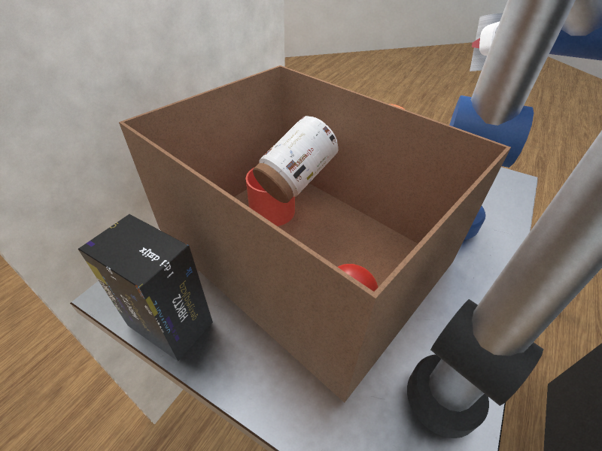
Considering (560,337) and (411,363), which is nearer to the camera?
(411,363)

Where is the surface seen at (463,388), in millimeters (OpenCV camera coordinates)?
(160, 161, 336)

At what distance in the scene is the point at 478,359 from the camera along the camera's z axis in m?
0.297

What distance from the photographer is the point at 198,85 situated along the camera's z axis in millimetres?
685

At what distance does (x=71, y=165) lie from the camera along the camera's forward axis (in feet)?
1.722

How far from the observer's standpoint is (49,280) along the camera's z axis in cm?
56.2

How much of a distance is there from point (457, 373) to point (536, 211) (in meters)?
1.797

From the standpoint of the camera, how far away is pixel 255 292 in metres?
0.423

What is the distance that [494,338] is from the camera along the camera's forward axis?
0.287m

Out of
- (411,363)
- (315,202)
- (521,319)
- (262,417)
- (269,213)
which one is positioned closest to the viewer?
(521,319)

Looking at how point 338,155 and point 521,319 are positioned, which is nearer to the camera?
point 521,319

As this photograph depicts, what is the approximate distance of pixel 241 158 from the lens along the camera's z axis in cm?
64.4

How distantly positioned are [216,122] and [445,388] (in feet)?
1.611

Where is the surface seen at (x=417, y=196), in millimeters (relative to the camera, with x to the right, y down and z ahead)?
(187, -47, 546)

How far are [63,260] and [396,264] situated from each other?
0.556 meters

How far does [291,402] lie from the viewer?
408 mm

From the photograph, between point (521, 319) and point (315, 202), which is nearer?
point (521, 319)

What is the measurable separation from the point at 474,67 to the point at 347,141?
443mm

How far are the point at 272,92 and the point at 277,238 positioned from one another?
0.401 meters

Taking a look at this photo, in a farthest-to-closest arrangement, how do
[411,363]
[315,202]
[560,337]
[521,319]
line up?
1. [560,337]
2. [315,202]
3. [411,363]
4. [521,319]

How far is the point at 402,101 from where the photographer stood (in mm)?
2704

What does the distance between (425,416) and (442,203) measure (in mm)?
295

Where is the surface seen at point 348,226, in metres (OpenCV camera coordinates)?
(0.086, 0.002, 0.624)
